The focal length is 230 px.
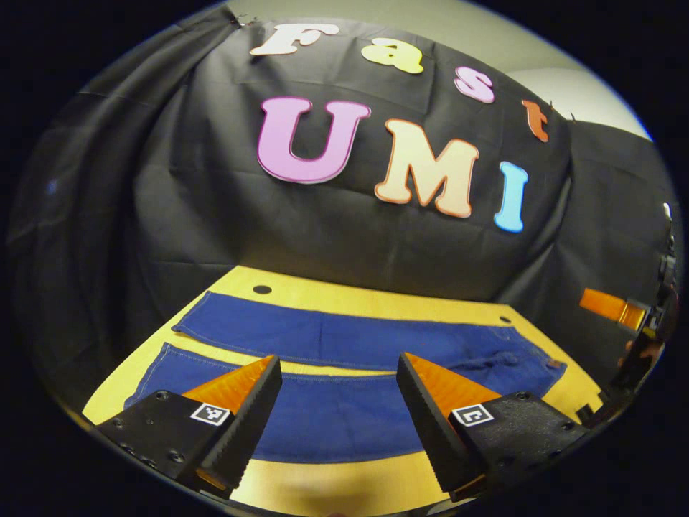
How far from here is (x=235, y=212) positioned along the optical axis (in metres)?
0.589

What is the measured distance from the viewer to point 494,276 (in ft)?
2.205

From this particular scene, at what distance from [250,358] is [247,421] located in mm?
303

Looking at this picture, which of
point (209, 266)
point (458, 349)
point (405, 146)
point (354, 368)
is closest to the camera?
point (354, 368)

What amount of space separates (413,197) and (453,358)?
45.6cm

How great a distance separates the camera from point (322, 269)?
0.670 meters

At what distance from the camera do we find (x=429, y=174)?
54.4 cm

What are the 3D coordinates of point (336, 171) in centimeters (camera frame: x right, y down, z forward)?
(-1.9, -25.3, 54.8)

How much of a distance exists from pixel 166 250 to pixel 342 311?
0.578 metres

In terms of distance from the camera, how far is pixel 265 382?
10.1cm

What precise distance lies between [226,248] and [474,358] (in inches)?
29.32

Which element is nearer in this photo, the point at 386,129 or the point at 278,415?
the point at 278,415

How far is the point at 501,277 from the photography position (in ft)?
2.219

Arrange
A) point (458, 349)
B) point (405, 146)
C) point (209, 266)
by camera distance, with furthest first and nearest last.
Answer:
point (209, 266) → point (405, 146) → point (458, 349)

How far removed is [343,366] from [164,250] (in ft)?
2.096

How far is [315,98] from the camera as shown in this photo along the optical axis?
0.477 metres

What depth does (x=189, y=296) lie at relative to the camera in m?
0.620

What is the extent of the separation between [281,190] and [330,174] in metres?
0.140

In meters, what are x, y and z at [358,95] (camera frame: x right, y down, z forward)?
(0.039, -0.504, 0.473)

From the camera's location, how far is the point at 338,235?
62.2 cm

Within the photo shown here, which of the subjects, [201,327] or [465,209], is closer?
[201,327]

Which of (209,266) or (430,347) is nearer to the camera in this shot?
(430,347)

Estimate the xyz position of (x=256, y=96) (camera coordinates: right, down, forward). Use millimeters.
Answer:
(-250, -529, 464)
